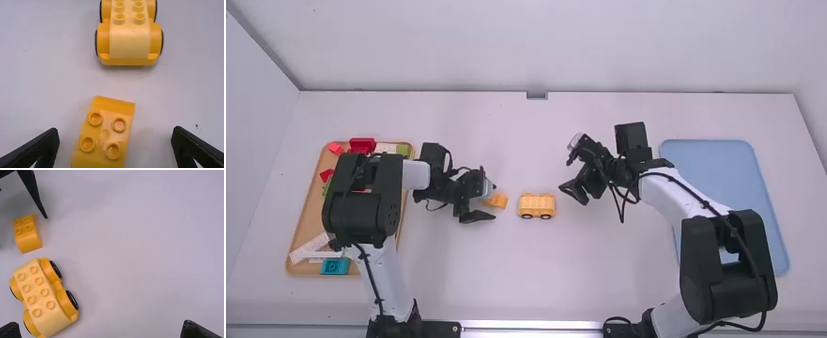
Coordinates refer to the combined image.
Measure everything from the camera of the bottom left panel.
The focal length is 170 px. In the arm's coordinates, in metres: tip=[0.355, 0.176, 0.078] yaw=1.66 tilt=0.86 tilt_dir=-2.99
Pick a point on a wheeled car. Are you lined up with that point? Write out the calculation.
Wheeled car: at (41, 298)
Spot straight below the gripper: (107, 336)
Error right in the picture: about -0.070 m
Error up in the picture: about 0.038 m
Picture right, in the arm's axes = (cos(yaw), sin(yaw)) = (cos(1.66), sin(1.66)) = (-0.089, 0.996)
Picture up, in the arm's axes = (-sin(yaw), cos(yaw)) = (-0.996, -0.089)
Move = error right * picture right + error up * picture up = -0.070 * (-0.089, 0.996) + 0.038 * (-0.996, -0.089) = (-0.032, -0.073) m
Target = tip + move = (0.355, 0.176) + (-0.032, -0.073) = (0.323, 0.103) m
Distance to move = sqrt((-0.032)^2 + (-0.073)^2) = 0.080 m
Lined up (within 0.02 m)? 0.080 >= 0.02, so no
